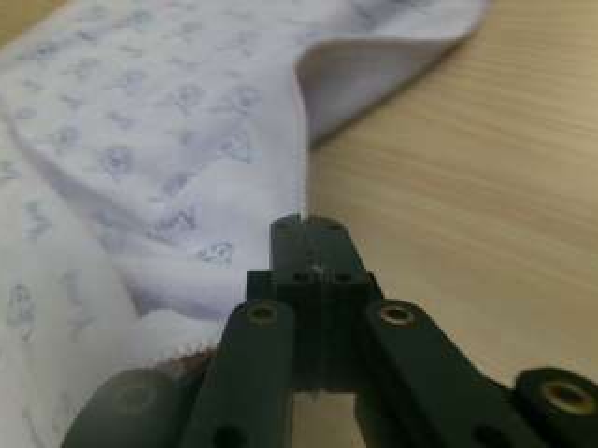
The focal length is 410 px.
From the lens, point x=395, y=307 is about 7.6 centimetres away.
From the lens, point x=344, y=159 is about 20.2 centimetres away.
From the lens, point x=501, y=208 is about 17.3 centimetres away.
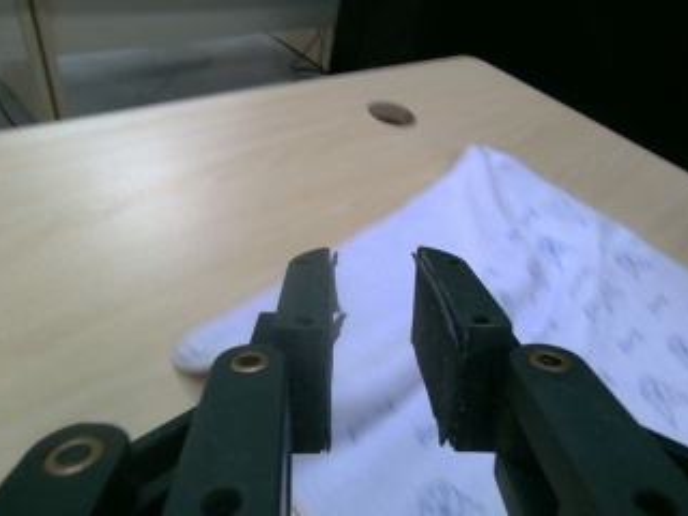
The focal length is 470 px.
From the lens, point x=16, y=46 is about 112.4 centimetres away.
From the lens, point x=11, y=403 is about 19.6 centimetres away.
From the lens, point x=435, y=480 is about 21.4 centimetres away.
